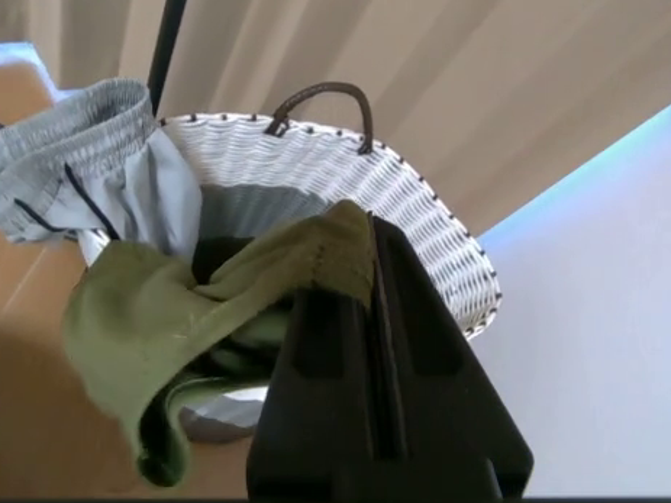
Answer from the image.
Query: distance from camera to the surface at (122, 165)?
Result: 489 millimetres
Query: Is the camera more than 400 millimetres away from the surface at (226, 134)? (Y/N)
Result: Y
Query: Given the surface at (306, 51) and the surface at (83, 167), return the one closer to the camera.
Result: The surface at (83, 167)
